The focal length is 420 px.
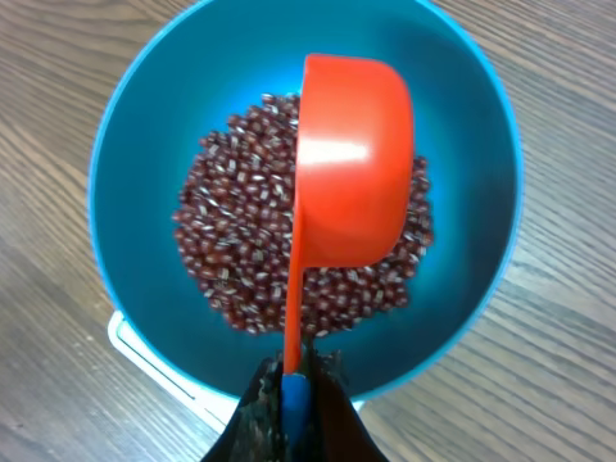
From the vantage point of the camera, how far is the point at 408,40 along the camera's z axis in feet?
0.560

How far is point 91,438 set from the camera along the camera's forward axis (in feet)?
0.901

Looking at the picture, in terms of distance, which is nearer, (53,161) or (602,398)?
(602,398)

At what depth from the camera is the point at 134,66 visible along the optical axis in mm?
172

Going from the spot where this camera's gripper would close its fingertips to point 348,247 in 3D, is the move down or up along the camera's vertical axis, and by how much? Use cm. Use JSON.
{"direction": "up", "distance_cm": 3.0}

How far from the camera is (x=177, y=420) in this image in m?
0.264

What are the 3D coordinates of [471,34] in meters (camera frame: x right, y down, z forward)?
(0.098, -0.118, 0.248)

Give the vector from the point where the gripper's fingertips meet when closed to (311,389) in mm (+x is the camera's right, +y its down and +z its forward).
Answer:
(1, -5, -18)

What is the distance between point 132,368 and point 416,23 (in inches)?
10.15

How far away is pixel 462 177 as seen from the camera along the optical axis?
0.182m

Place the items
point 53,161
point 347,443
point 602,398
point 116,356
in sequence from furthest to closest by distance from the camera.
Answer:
point 53,161 > point 116,356 > point 602,398 > point 347,443

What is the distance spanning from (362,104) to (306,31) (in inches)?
4.21

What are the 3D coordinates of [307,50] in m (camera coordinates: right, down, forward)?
(0.000, -0.088, 0.201)

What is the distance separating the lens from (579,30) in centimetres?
23.6

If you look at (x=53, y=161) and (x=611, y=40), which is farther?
(x=53, y=161)

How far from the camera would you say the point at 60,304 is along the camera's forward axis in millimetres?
288

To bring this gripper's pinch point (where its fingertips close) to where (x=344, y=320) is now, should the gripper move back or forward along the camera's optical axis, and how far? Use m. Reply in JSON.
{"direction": "forward", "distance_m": 0.100}

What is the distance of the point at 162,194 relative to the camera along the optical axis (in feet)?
0.678

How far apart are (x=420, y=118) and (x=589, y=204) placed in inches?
4.39

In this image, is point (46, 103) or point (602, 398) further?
point (46, 103)

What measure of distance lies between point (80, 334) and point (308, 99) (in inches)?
10.25

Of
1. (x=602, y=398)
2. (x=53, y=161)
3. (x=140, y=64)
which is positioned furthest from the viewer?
(x=53, y=161)

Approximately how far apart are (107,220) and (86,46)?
0.645 ft

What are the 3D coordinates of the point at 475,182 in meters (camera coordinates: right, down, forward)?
(0.068, -0.020, 0.170)

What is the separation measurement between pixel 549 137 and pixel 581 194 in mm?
36

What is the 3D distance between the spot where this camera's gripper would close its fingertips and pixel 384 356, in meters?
0.078

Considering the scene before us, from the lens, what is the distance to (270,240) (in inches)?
8.01
